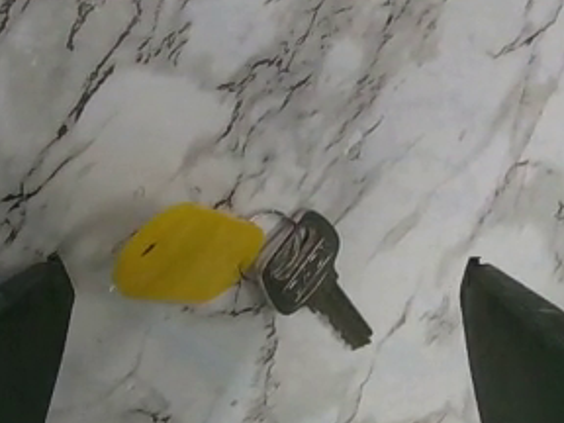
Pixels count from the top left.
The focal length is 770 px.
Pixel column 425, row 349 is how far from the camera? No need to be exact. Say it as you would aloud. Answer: Two hundred thirty-six millimetres
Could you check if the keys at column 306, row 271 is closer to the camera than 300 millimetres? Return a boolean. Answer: True
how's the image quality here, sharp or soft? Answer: It's soft and a bit grainy, with fine details blurred.
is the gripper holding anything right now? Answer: No, nothing is between the fingertips.
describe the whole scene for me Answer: A single dark metal key is attached by a thin ring to a yellow tag, lying on a white and grey marble-patterned surface with dark veins. Dark gripper fingers show at the left and right edges of the frame.
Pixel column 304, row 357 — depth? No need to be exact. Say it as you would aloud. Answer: Two hundred six millimetres
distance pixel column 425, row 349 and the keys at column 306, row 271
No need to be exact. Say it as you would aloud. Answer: Sixty-four millimetres
